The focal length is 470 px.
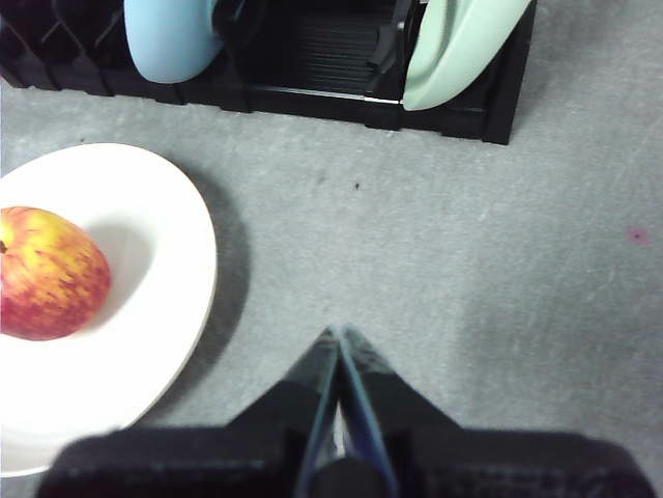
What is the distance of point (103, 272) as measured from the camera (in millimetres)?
274

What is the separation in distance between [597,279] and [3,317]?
30.5 cm

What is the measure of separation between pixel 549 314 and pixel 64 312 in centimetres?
25.7

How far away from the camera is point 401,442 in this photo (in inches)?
2.58

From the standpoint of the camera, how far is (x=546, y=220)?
267 millimetres

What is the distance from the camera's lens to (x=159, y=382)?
0.24 meters

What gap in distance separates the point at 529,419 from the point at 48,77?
41.2cm

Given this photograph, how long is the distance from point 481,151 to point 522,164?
1.02 inches

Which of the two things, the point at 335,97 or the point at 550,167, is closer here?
the point at 550,167

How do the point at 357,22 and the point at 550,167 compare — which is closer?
the point at 550,167

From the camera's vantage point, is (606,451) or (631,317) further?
(631,317)

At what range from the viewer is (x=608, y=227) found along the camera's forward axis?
259 millimetres

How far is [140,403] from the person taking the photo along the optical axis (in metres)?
0.24

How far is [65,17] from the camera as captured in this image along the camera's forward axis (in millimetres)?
308

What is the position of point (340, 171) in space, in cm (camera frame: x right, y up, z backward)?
(0.0, 5.0, -30.5)

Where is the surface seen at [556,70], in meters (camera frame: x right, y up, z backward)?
(0.143, 0.117, -0.309)

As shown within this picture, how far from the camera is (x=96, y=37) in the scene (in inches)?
13.27
